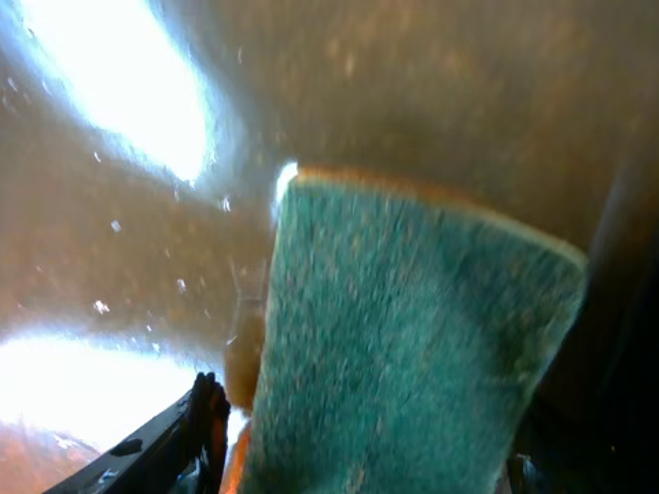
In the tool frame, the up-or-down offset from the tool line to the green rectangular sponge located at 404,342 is 2.1 cm up.
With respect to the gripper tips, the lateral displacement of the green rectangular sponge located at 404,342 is 0.8 cm right.
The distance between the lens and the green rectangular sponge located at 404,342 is 8.1 cm.
